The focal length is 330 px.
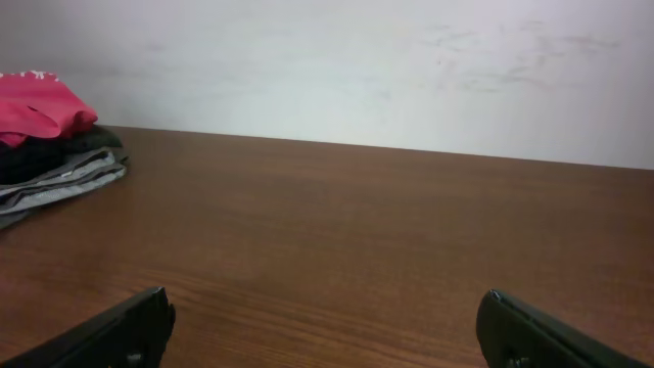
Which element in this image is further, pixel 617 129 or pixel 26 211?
pixel 617 129

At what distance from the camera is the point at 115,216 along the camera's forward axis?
1.452ft

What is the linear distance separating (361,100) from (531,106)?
27.5 centimetres

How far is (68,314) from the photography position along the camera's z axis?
0.992ft

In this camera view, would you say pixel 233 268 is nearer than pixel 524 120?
Yes

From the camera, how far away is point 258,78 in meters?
0.623

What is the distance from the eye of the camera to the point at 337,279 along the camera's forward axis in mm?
335

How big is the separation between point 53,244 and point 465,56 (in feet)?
2.039

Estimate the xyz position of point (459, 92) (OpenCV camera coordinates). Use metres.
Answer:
(0.223, -0.149, 0.544)

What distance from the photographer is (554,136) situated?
0.538 meters

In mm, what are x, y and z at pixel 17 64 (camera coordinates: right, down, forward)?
(-708, -272, 760)

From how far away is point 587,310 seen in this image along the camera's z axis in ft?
0.968

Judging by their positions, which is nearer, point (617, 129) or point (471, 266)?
point (471, 266)

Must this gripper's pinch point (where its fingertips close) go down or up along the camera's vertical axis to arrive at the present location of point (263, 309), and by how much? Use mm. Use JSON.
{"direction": "down", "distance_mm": 82}

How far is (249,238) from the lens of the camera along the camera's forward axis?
39.5 cm

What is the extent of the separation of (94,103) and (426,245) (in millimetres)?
789

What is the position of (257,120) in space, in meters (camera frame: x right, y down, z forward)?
(-0.135, -0.126, 0.668)

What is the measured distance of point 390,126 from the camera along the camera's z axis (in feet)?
1.976

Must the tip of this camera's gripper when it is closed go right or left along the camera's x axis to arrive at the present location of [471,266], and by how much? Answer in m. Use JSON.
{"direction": "right", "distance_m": 0.155}

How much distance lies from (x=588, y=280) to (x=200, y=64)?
26.61 inches

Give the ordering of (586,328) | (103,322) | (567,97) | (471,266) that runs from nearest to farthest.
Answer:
(103,322), (586,328), (471,266), (567,97)

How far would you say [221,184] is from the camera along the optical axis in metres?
0.514

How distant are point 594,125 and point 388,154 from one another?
0.320 metres

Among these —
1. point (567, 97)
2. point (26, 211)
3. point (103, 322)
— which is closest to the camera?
point (103, 322)

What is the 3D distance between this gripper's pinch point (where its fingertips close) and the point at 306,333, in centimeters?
20.9

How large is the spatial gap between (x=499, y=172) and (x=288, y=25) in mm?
425

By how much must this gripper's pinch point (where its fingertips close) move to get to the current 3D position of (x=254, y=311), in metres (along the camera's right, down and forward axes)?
(-0.063, 0.083, 0.208)
